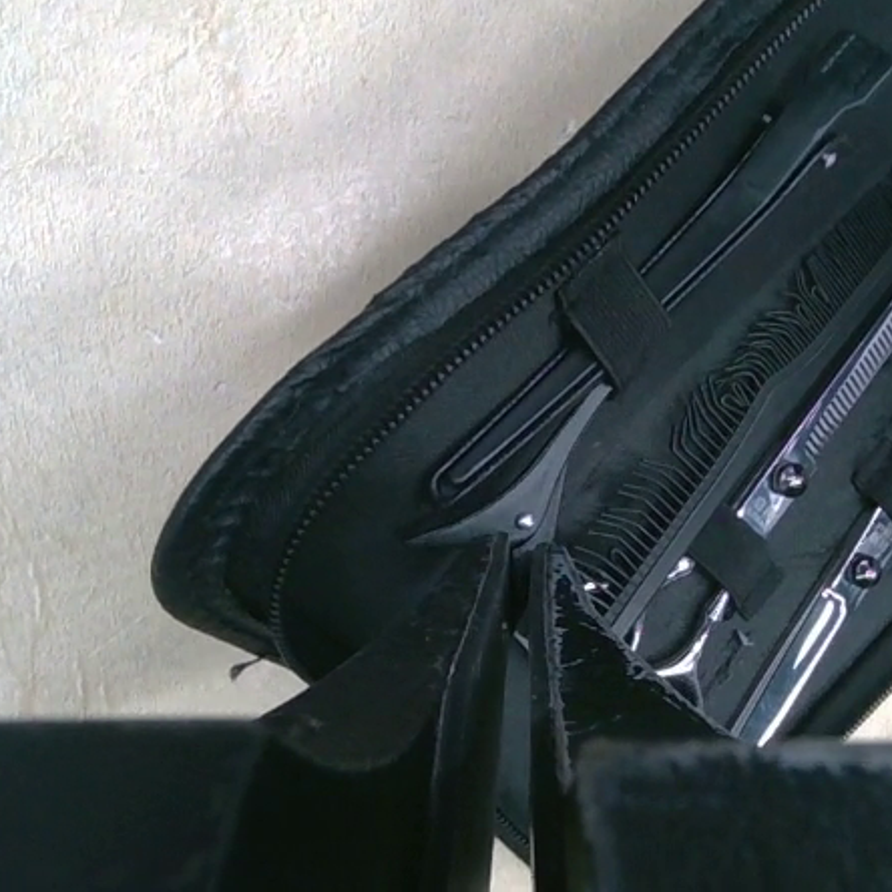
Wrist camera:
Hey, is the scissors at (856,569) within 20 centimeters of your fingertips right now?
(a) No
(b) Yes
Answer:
b
